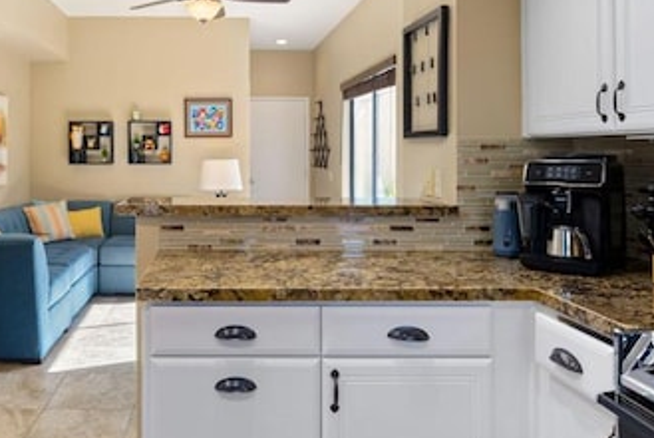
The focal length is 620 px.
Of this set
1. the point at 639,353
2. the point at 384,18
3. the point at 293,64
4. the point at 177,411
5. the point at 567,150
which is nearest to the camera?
the point at 639,353

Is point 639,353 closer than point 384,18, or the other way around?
point 639,353

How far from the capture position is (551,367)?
1799mm

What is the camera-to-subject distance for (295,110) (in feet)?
26.3

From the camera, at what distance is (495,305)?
74.7 inches

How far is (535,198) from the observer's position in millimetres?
2222

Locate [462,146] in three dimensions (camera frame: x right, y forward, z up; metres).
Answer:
(0.50, 2.47, 0.28)

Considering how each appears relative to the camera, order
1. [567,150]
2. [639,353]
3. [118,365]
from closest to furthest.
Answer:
[639,353], [567,150], [118,365]

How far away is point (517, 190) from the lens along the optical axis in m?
2.53

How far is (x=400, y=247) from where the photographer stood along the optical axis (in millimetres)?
2469

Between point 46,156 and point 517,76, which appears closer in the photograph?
point 517,76

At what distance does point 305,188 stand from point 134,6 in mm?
3828

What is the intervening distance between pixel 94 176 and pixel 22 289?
2.83 meters

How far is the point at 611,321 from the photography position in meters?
1.57

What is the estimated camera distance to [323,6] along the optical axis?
18.6ft

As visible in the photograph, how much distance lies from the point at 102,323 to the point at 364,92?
9.94 feet

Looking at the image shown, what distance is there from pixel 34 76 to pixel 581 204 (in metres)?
5.45

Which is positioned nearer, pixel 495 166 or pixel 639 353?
pixel 639 353

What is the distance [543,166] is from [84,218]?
4504mm

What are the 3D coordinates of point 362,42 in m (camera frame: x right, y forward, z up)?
(0.31, 5.62, 1.60)

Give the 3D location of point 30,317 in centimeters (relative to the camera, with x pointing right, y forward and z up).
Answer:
(-174, 349, -59)

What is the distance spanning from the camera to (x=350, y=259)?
2274 millimetres

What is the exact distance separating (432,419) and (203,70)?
16.4 ft
